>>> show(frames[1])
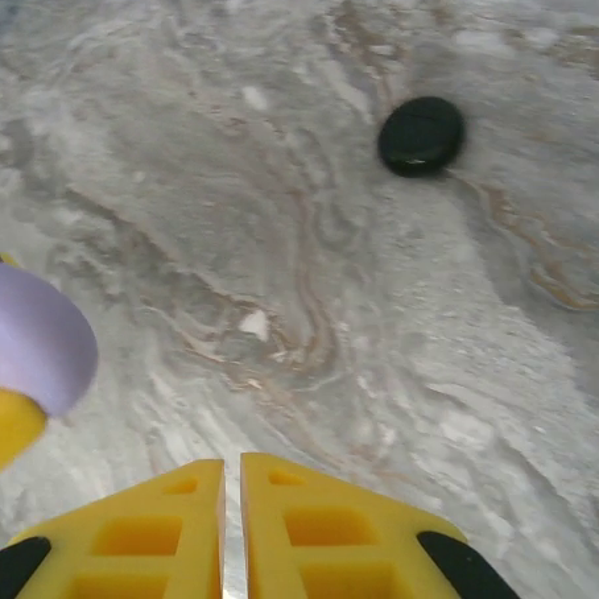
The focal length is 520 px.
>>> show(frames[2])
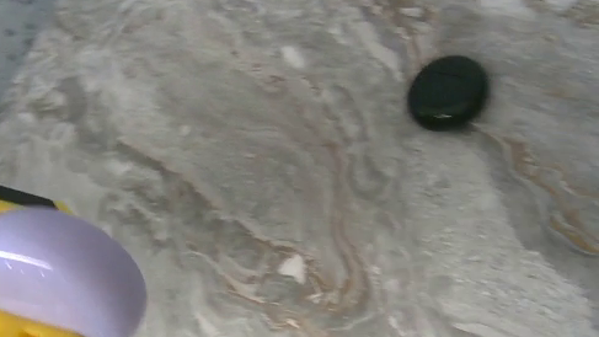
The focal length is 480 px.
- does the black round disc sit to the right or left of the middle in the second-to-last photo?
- right
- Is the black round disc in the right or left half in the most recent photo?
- right
